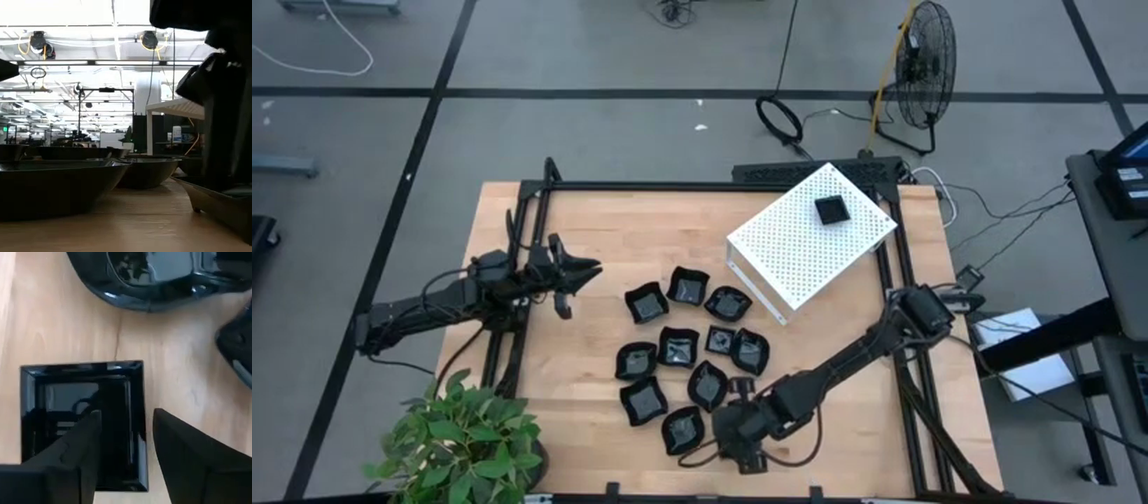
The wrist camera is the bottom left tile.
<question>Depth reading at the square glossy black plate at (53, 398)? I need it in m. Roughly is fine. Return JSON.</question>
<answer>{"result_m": 0.11}</answer>
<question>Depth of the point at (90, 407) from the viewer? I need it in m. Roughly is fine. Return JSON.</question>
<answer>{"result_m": 0.11}</answer>
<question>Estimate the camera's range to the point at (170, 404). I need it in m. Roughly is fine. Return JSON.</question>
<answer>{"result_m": 0.13}</answer>
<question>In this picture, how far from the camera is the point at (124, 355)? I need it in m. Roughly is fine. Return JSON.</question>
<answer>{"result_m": 0.13}</answer>
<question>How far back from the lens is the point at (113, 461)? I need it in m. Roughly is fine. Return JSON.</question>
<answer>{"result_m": 0.11}</answer>
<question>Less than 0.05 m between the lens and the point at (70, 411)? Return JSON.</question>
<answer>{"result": false}</answer>
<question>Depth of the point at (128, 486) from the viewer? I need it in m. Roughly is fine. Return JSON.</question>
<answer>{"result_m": 0.11}</answer>
